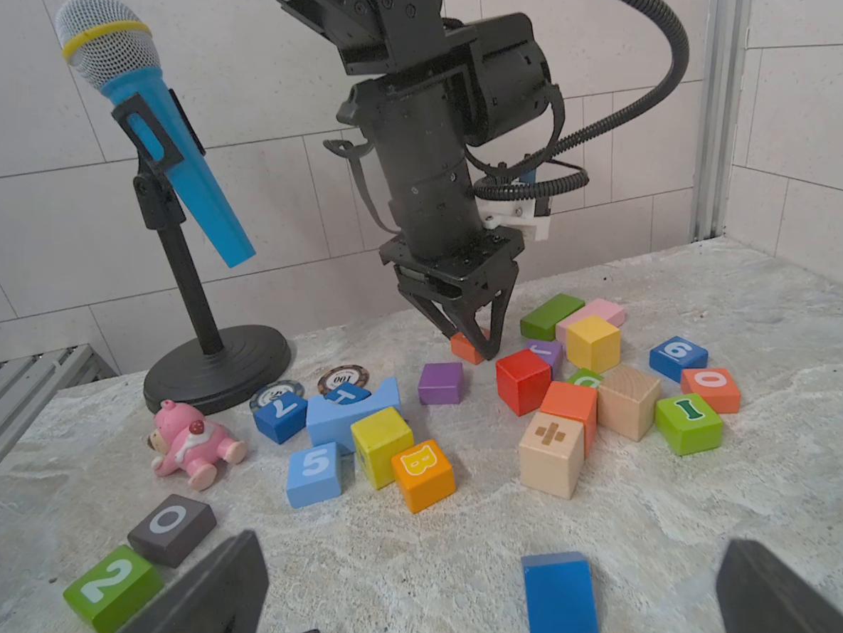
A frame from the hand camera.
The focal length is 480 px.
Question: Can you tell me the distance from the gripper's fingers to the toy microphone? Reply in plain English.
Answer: I'd put it at 37.9 centimeters.

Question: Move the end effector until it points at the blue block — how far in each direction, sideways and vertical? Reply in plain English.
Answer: Move 3.1 centimeters right and 12.8 centimeters down to align with the blue block.

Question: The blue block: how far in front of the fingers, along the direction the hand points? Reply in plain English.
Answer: About 7.4 centimeters, forward only.

